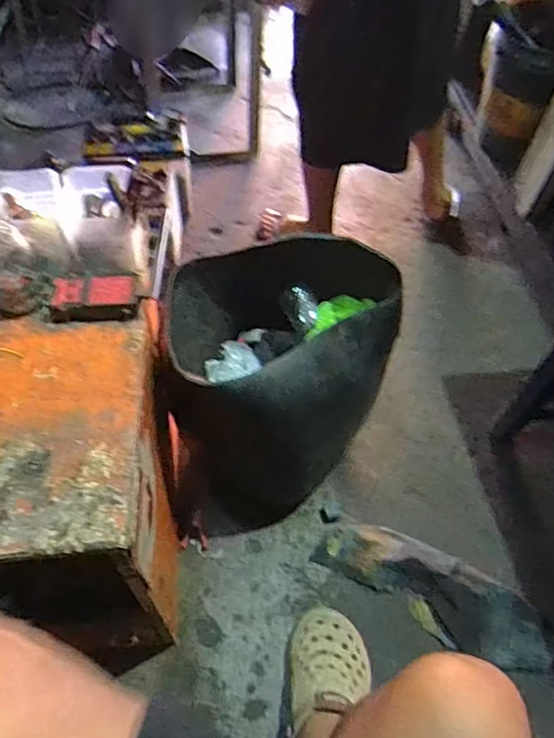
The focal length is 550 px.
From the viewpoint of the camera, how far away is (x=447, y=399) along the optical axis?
122.0cm

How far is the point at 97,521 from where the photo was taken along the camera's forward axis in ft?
1.74

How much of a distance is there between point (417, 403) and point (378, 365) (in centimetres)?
29.3

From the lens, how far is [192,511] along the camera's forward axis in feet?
3.34

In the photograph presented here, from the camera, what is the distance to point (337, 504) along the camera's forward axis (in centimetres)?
103.1

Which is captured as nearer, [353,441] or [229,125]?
[353,441]

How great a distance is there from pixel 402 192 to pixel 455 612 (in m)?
1.18

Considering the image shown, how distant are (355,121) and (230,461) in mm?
721

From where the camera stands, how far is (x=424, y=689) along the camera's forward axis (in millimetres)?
404

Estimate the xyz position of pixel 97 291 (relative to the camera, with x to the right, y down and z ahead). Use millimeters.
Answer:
(-221, -96, 683)

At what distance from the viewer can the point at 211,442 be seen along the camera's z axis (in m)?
1.00

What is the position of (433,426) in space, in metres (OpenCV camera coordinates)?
(0.327, 0.120, 1.158)

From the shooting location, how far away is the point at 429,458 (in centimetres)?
113.6

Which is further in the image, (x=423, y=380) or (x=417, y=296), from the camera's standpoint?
(x=417, y=296)

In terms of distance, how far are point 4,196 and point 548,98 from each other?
1313mm

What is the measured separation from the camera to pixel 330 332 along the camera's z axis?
2.619 feet

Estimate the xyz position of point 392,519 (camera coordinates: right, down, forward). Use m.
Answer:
(0.223, 0.292, 1.071)

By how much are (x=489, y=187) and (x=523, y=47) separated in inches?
15.88

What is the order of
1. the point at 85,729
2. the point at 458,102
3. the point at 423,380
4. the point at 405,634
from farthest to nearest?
the point at 458,102
the point at 423,380
the point at 405,634
the point at 85,729

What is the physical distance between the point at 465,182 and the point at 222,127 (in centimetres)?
82.9

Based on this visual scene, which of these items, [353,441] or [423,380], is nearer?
[353,441]

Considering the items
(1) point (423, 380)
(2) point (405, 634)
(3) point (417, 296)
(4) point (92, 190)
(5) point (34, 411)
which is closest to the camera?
(5) point (34, 411)

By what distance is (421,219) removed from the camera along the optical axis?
1598 mm
